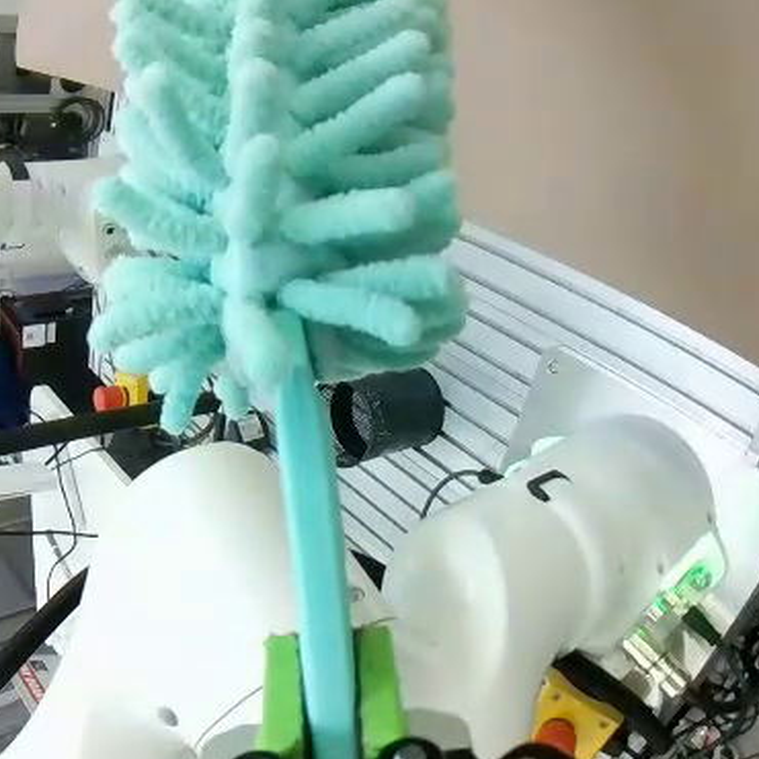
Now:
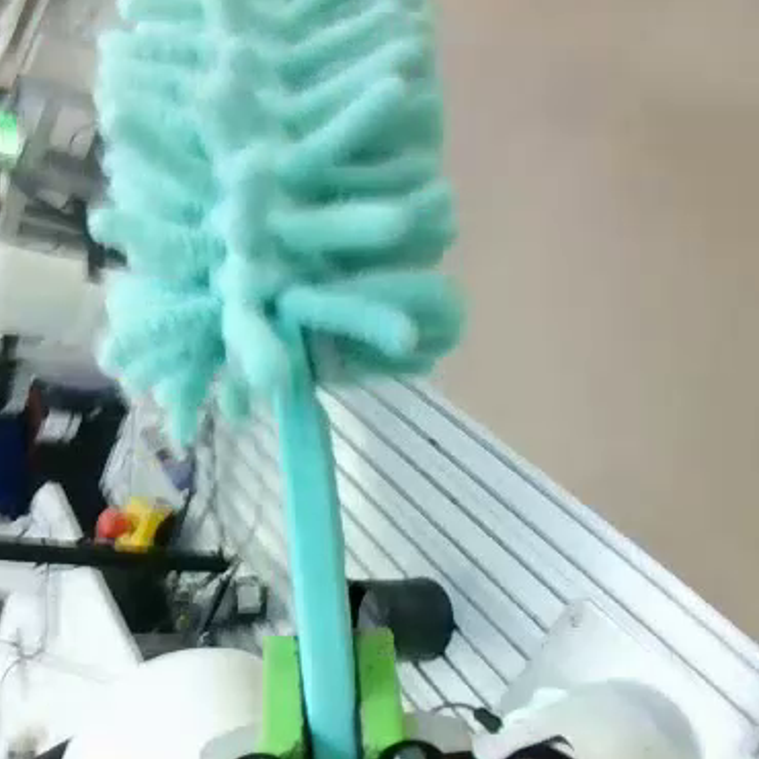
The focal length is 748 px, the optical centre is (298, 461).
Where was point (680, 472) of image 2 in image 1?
[614, 201]
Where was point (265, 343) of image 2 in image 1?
moved
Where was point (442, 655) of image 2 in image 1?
[439, 433]
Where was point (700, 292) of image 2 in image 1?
[593, 28]
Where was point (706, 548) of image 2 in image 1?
[657, 267]
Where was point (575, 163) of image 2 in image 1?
out of view
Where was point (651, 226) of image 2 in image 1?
out of view
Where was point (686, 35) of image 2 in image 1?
out of view
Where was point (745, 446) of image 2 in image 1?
[670, 162]
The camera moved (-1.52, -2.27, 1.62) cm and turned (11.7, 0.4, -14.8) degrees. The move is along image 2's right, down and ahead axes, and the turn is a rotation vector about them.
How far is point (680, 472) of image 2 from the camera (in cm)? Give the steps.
Match in image 1: (614, 201)
Lens distortion: too large to triangulate
Depth by eye ≈ 36.6 cm
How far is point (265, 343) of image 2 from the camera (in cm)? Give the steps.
Match in image 1: it moved, so can't triangulate
Depth by eye ≈ 11.7 cm
